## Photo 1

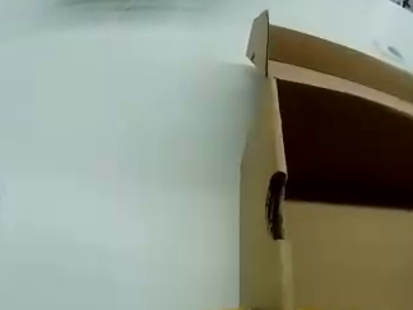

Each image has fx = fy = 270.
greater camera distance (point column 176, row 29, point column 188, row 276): point column 176, row 29
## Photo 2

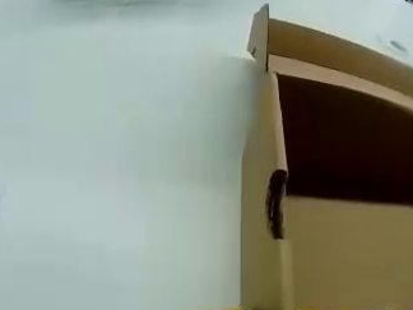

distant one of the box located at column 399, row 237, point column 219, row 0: point column 219, row 0
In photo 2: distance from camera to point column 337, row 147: 16.7 centimeters
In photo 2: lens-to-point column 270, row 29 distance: 26.0 centimeters
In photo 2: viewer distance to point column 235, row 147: 22.2 centimeters
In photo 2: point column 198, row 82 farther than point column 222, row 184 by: 6.6 centimeters
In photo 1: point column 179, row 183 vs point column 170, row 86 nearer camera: point column 179, row 183
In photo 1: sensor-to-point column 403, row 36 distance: 49.3 centimeters
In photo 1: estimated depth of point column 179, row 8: 39.1 centimeters
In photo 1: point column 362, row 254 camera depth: 17.1 centimeters
